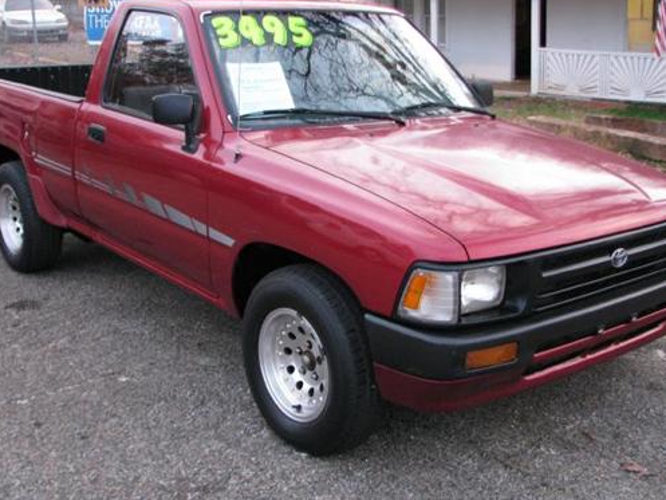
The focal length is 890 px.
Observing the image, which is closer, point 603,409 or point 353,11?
point 603,409

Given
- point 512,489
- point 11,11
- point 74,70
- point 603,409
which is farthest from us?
point 11,11

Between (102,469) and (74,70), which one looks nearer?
(102,469)

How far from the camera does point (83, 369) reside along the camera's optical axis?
4524mm

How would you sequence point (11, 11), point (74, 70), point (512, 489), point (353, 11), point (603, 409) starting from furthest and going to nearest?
1. point (11, 11)
2. point (74, 70)
3. point (353, 11)
4. point (603, 409)
5. point (512, 489)

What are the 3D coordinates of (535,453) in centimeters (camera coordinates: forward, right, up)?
(363, 82, -82)

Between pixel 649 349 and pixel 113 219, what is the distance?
292 centimetres

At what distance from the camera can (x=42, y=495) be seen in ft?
11.2

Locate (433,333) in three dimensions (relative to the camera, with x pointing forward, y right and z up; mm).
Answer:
(3082, 347, -286)

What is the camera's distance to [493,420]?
3909mm

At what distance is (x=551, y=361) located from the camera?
330 centimetres

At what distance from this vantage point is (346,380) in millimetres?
3263

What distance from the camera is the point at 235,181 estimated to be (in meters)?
3.75

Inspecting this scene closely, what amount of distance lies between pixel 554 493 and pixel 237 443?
1.30 m

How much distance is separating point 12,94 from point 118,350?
6.86 feet

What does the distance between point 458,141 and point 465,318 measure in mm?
1194

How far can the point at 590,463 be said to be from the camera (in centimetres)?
355

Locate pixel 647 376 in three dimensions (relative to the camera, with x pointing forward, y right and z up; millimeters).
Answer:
(4334, 1528, -611)

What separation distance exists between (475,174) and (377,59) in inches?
48.8

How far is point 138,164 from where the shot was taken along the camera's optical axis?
14.5 feet

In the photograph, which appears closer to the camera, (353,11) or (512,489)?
(512,489)

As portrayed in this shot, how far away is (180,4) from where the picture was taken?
14.3 ft

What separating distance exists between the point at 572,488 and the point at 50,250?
3.81 m
